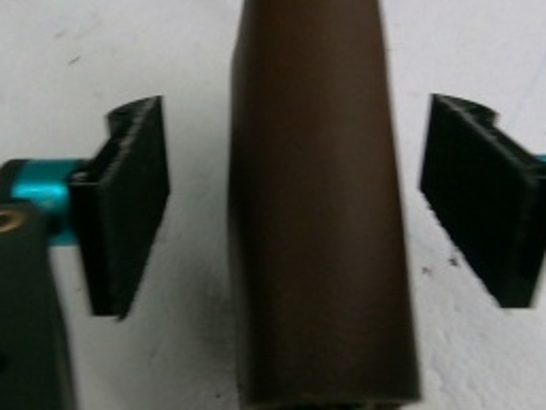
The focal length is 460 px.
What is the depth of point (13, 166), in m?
0.085
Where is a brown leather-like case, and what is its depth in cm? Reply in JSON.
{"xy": [326, 343], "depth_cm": 7.3}
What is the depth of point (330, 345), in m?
0.073
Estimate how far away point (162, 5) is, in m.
0.195
